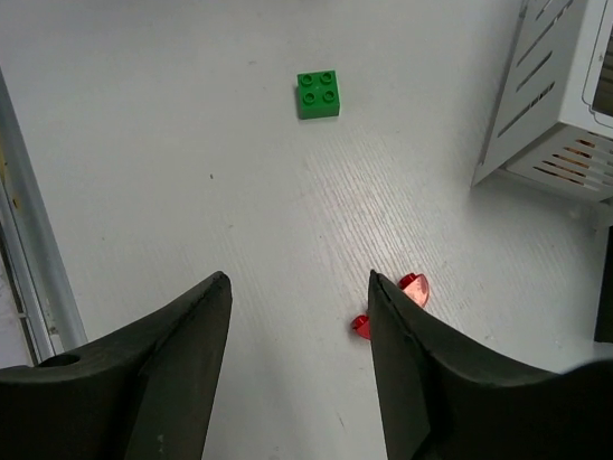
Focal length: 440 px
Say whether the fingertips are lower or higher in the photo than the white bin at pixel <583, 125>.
Lower
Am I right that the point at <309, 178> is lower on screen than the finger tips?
No
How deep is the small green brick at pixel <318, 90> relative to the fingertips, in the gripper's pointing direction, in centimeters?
23.2 cm
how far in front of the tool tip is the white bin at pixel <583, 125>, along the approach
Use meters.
0.109 m
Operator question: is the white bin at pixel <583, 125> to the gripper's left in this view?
No
